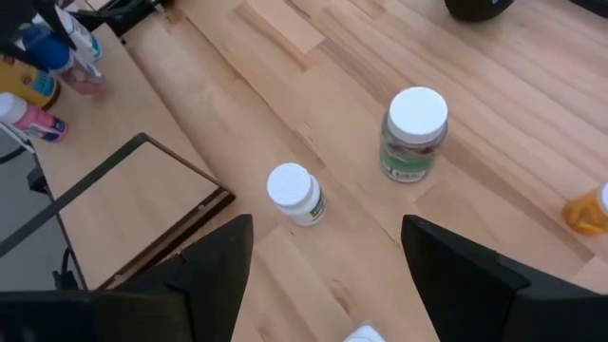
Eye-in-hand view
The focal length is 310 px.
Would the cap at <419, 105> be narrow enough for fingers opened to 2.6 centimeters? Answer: No
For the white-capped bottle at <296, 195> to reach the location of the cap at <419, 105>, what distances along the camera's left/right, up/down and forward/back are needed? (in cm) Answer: 10.9 centimeters to the right / 8.1 centimeters up / 2.0 centimeters back
